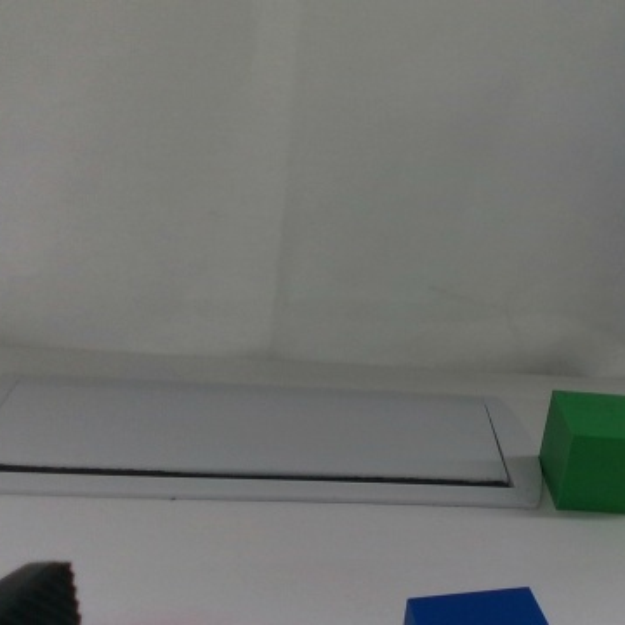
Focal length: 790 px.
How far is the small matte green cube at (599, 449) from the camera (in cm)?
44.9
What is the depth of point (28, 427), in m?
0.449
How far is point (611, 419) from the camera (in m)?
0.441
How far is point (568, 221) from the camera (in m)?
0.551
